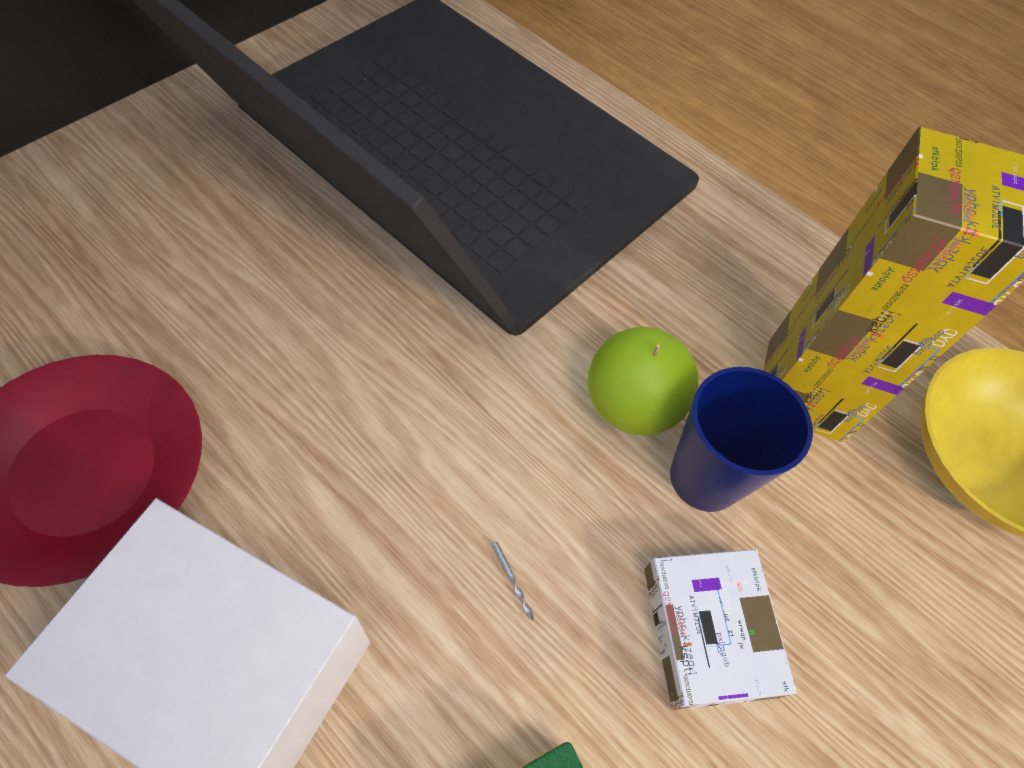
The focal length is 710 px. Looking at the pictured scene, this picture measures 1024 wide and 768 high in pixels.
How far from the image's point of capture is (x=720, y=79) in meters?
1.70

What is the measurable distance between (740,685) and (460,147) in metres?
0.48

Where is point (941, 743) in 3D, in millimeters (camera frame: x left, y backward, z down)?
(-258, -427, 216)

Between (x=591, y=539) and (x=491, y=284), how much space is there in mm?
212

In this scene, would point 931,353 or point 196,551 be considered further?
point 931,353

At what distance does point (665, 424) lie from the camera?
0.48m

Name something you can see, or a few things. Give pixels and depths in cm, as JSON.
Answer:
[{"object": "box", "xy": [904, 279], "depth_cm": 38.2}, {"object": "plate", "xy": [87, 462], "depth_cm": 47.3}]

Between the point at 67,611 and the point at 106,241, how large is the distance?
1.069 ft

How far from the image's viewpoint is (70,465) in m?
0.47

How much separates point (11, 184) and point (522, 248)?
428 mm

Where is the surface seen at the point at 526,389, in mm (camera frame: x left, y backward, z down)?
(-11, -529, 4)

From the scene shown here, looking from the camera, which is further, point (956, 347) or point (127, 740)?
point (956, 347)

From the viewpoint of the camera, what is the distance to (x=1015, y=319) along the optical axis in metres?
1.40

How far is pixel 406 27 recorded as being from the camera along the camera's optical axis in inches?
28.02

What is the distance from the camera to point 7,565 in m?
0.43

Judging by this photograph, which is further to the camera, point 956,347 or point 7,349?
point 956,347

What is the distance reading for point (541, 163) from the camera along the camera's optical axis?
24.81 inches

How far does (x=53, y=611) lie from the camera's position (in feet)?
1.41
